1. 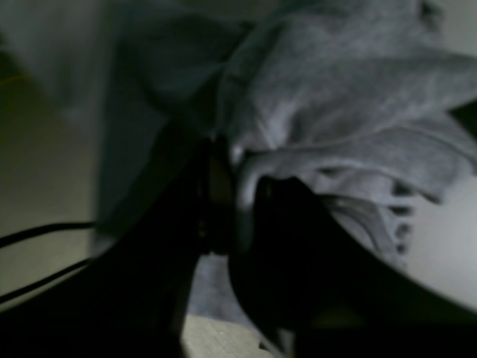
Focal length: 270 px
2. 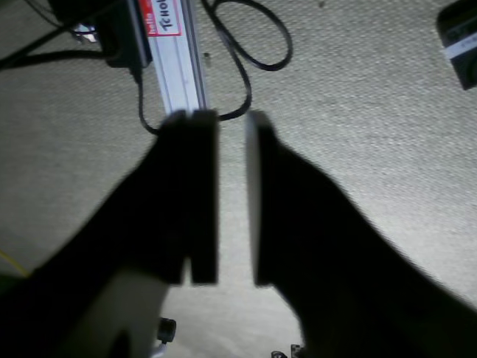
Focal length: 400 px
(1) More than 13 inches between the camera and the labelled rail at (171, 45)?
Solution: yes
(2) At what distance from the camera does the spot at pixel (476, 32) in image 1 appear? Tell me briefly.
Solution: I'd say 6.7 inches.
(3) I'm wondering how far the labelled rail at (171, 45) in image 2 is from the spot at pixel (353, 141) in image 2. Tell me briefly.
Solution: Looks like 14.8 inches.
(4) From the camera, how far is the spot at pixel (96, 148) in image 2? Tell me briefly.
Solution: Estimated at 35.3 inches.
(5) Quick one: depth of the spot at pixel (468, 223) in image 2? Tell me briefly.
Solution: The camera is 33.7 inches from the spot at pixel (468, 223) in image 2.
